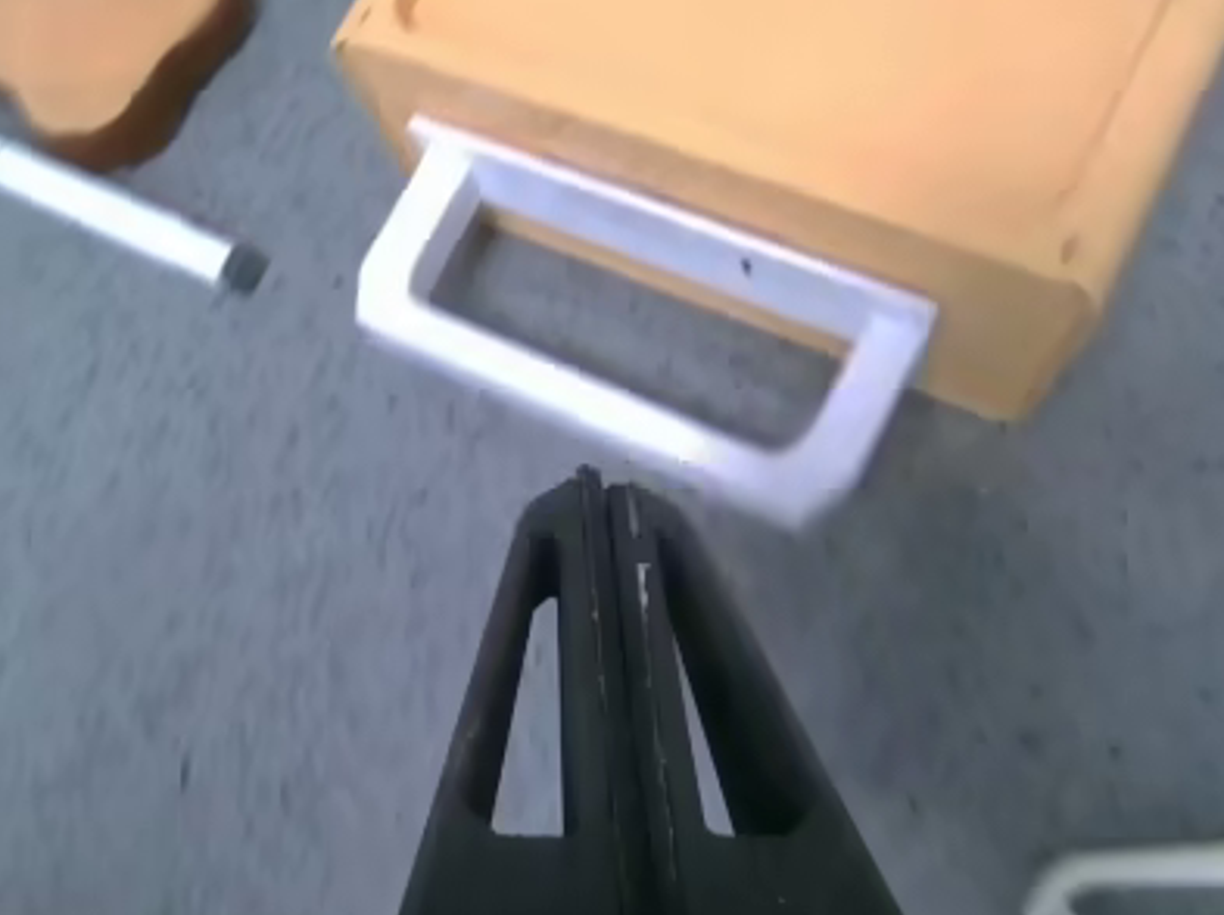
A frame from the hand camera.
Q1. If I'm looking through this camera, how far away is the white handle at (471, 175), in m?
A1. The camera is 0.286 metres from the white handle at (471, 175).

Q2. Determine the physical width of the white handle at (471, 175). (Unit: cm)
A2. About 5.9 centimetres across.

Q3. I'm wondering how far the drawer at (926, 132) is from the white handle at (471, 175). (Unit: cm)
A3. They're about 12.3 centimetres apart.

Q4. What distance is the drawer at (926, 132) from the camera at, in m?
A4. Roughly 0.221 metres from the viewpoint.

